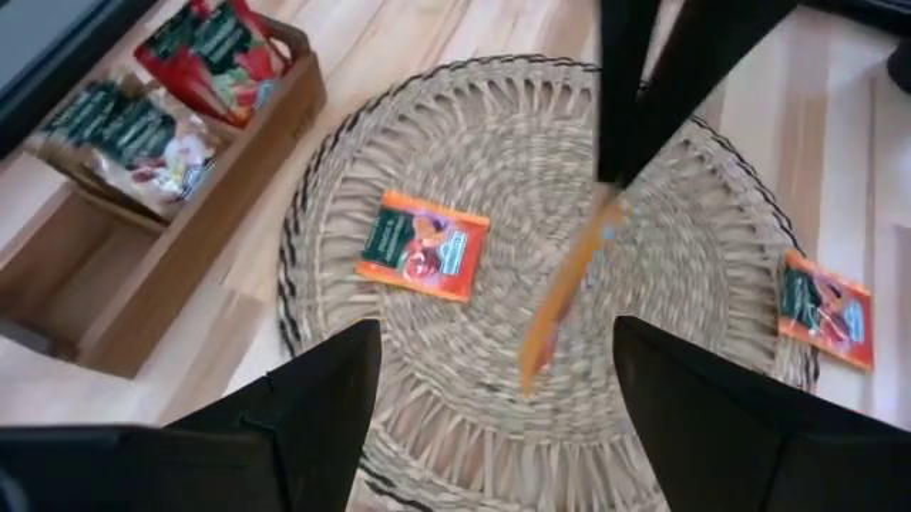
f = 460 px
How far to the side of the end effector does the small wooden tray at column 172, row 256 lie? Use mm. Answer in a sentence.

The arm's lateral step to align the jaws with the small wooden tray at column 172, row 256 is 177mm to the left.

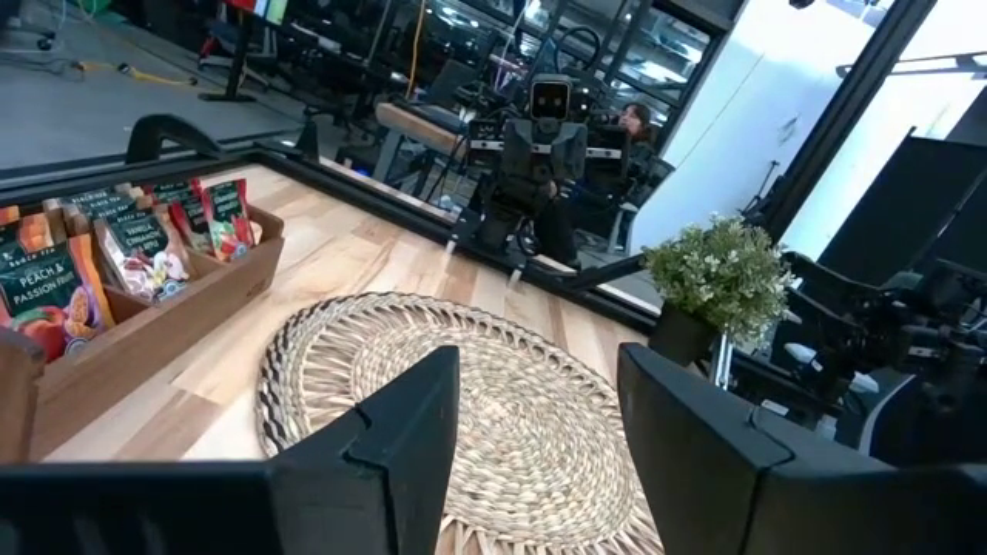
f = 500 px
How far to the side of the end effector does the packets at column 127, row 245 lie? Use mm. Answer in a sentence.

The arm's lateral step to align the jaws with the packets at column 127, row 245 is 230mm to the left.

